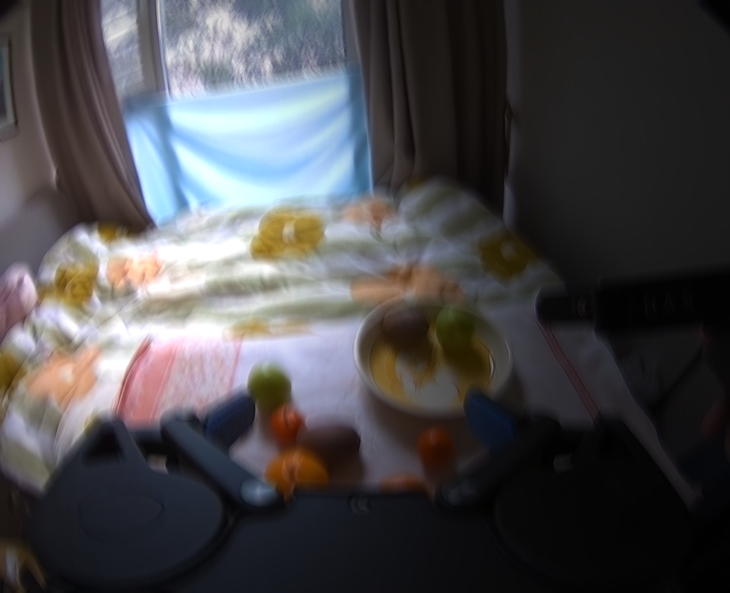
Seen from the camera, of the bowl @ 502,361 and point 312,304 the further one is point 312,304.
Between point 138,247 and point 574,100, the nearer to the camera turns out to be point 574,100.
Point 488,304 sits 79.3 cm from the camera.
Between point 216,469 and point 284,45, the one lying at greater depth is point 284,45.
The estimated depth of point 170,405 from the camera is 39.6 cm.
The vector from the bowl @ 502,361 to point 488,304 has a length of 42.5 cm.
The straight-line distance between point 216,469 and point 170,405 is 40.4 cm.
